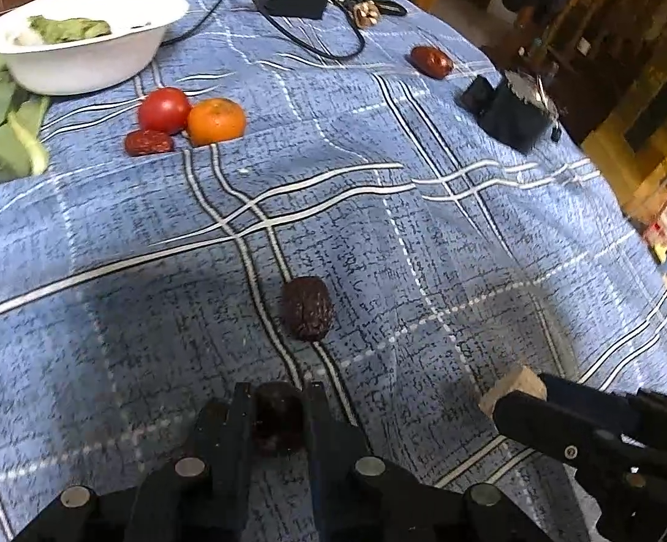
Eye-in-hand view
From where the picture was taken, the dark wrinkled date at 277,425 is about 11 cm away.
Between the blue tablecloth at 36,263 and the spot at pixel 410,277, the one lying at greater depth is the spot at pixel 410,277.
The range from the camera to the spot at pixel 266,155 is 20 cm.
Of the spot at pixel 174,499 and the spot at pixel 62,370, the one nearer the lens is the spot at pixel 174,499.
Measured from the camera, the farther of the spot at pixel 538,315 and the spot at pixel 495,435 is the spot at pixel 538,315.
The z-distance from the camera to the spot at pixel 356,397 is 15 cm.
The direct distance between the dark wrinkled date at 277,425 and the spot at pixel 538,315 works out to 17 cm.
